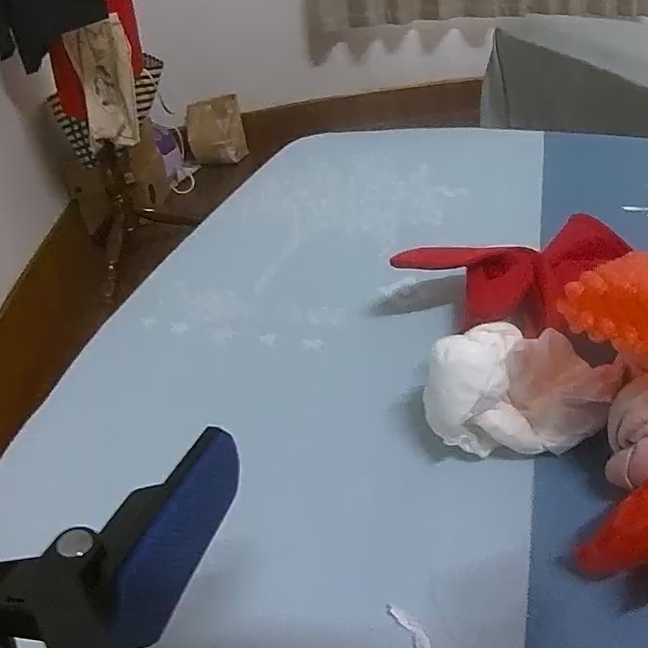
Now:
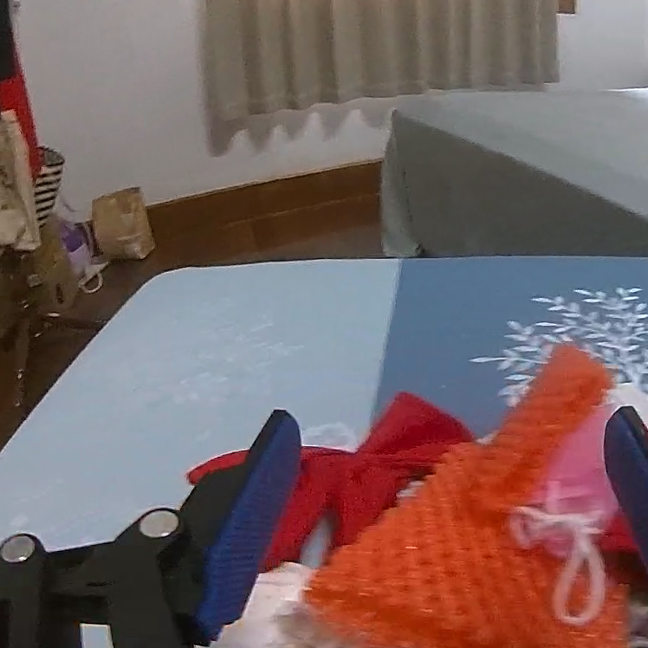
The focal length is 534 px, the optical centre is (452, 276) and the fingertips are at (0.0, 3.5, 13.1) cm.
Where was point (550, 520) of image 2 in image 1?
out of view
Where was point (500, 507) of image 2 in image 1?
out of view
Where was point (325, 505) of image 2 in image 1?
[528, 285]
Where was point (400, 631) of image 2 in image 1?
[646, 332]
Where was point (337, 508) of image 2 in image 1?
[537, 288]
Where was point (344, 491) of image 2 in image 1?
[543, 275]
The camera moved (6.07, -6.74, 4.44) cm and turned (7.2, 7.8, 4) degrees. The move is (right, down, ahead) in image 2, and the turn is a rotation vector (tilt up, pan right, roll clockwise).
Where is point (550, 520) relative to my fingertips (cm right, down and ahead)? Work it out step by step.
Match in image 1: out of view, so can't triangulate
Depth ≈ 15.3 cm
Right of the camera ≈ 3.1 cm
Down from the camera ≈ 7.6 cm
From the fingertips = (right, down, depth) - fingertips = (3.1, 7.6, 15.3) - (0.0, 3.5, 13.1) = (3.1, 4.1, 2.2) cm
Would the fingertips close on that exact spot? no
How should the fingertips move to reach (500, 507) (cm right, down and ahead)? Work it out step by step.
Match in image 1: out of view, so can't triangulate
Depth ≈ 16.8 cm
Right of the camera ≈ 1.6 cm
Down from the camera ≈ 7.8 cm
From the fingertips = (right, down, depth) - fingertips = (1.6, 7.8, 16.8) - (0.0, 3.5, 13.1) = (1.6, 4.3, 3.7) cm
Would the fingertips close on that exact spot? no
